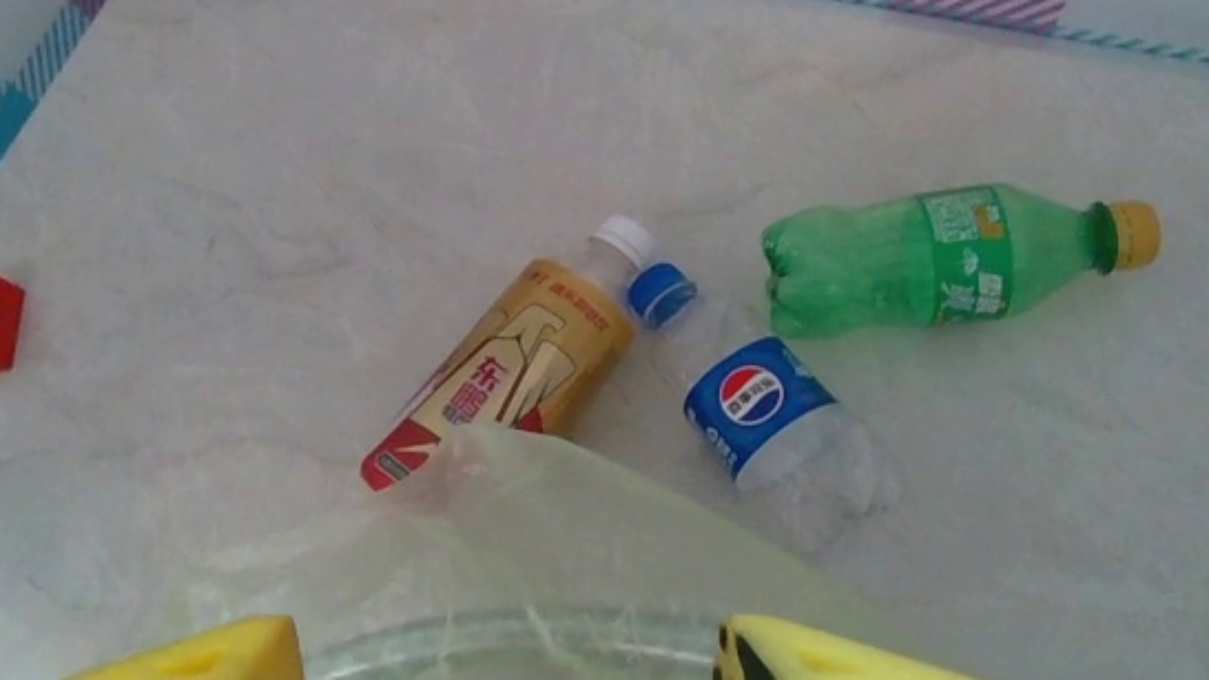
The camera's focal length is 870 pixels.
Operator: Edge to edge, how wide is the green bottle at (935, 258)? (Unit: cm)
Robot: ~5.8 cm
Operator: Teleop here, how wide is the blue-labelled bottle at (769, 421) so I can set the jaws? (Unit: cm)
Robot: ~5.3 cm
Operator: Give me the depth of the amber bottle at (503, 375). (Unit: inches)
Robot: ~15.8 in
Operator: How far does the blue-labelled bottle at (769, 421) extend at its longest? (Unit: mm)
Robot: ~148 mm
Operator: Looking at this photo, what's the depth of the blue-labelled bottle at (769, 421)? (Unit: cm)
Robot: ~36.6 cm
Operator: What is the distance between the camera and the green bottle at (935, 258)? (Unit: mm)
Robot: ~372 mm
